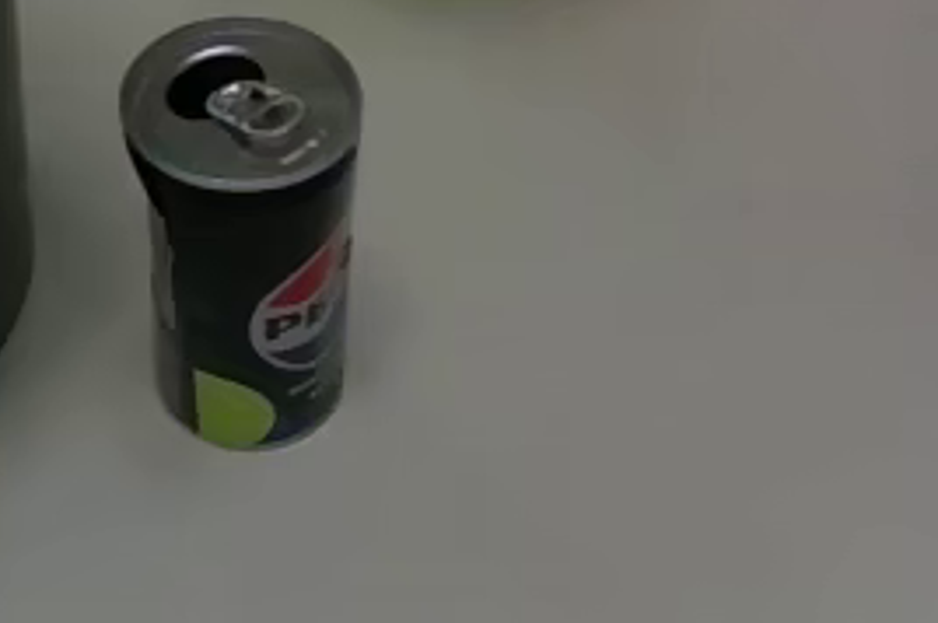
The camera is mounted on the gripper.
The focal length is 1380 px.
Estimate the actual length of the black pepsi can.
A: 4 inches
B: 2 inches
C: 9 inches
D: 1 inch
A: 4 inches
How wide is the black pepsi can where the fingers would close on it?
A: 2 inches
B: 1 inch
A: 2 inches
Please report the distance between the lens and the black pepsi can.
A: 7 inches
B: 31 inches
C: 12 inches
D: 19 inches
C: 12 inches
